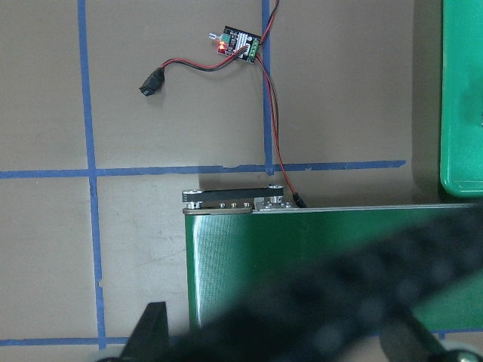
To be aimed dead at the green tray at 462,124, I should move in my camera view up.
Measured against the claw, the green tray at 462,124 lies right.
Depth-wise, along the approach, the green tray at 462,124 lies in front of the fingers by 0.326 m.
